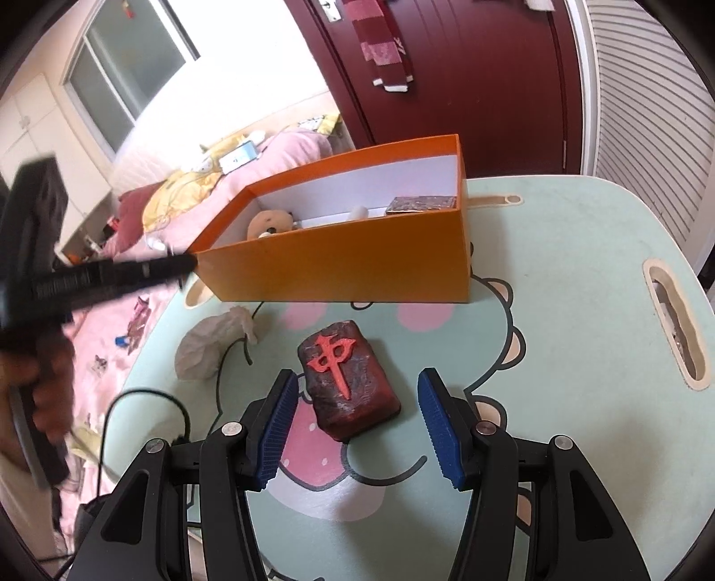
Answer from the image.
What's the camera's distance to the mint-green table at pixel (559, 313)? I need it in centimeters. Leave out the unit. 13.3
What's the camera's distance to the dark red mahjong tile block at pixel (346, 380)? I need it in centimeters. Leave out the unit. 12.8
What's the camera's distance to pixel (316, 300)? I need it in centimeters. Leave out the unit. 21.2
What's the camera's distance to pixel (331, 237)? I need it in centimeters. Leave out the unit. 15.0
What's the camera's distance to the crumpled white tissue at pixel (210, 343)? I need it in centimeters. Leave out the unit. 20.8
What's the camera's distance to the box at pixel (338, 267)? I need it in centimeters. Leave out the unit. 17.0
